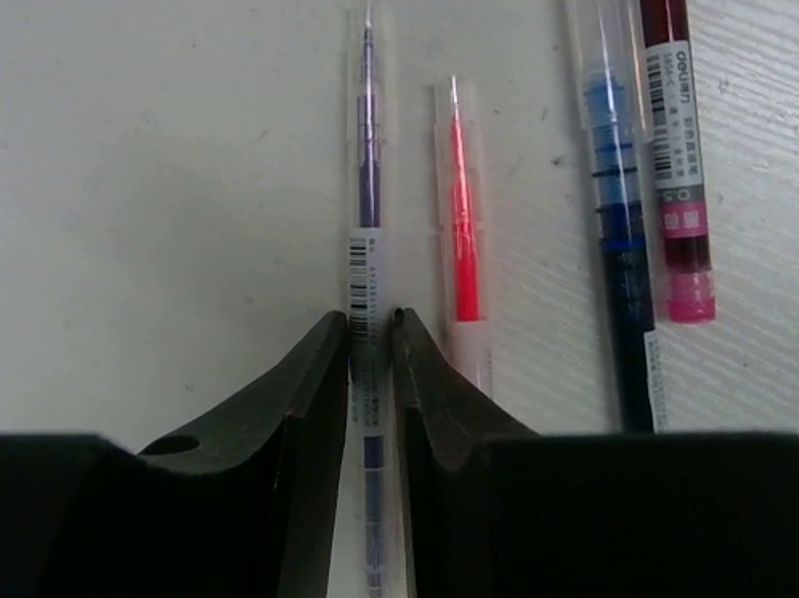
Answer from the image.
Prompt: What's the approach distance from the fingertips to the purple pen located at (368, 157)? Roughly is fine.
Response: ~3 centimeters

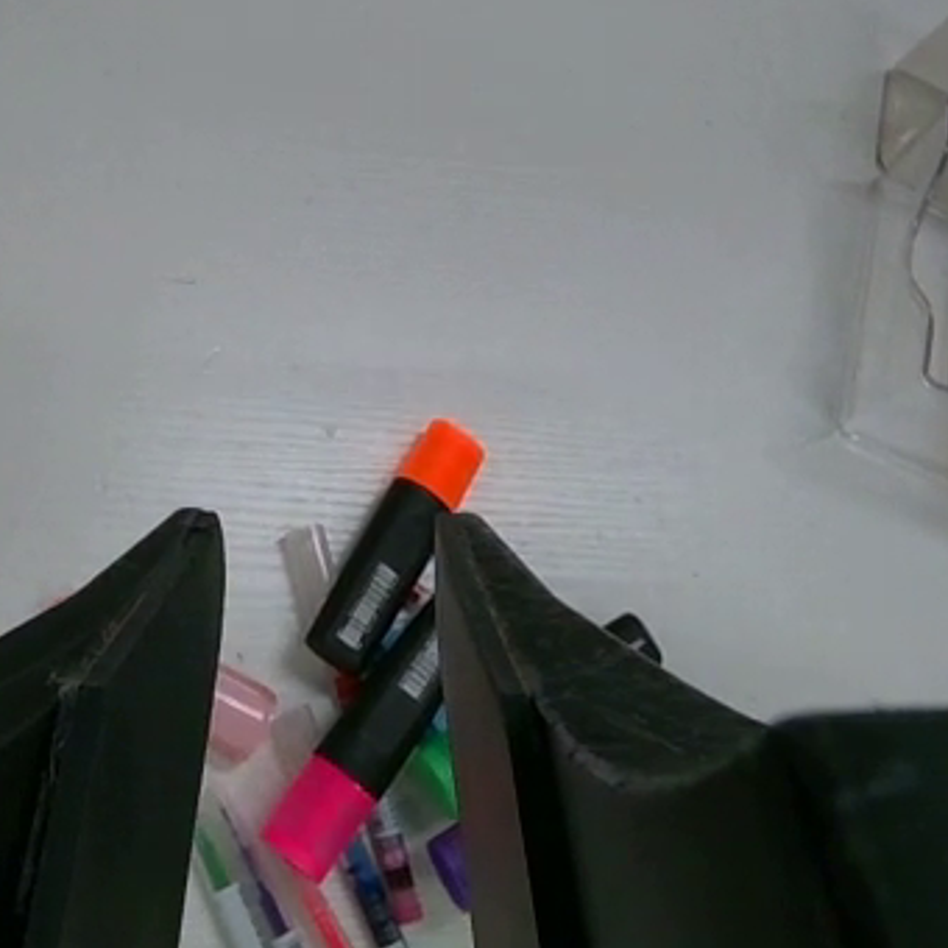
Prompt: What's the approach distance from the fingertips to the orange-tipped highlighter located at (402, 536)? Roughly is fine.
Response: ~13 centimeters

